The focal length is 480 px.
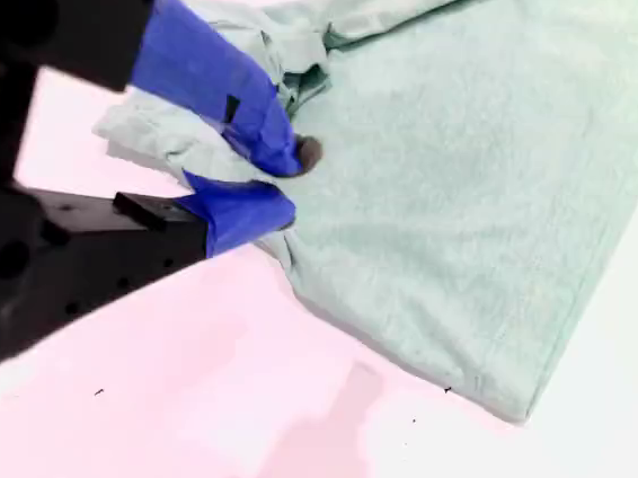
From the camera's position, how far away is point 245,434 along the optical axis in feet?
0.62

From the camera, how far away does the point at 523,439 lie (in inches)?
5.77

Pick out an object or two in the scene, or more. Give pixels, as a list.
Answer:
- tshirt (466, 187)

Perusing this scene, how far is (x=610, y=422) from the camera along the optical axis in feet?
0.45

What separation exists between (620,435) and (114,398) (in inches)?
7.73

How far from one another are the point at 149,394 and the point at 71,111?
218mm

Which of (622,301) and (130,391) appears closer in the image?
(622,301)

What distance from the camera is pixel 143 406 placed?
0.22 metres

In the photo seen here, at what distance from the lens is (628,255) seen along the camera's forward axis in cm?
14.7

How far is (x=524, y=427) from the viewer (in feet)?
0.48

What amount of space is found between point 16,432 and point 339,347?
0.575ft

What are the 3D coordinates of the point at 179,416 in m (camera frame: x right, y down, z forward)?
(-0.057, 0.080, 0.207)

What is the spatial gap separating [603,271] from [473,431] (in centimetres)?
6.7

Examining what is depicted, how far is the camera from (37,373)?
25.6 cm

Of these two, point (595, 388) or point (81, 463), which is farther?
point (81, 463)

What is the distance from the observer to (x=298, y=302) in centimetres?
19.9

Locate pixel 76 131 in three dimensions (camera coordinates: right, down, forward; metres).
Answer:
(-0.154, -0.076, 0.316)

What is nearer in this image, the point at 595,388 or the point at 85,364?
the point at 595,388
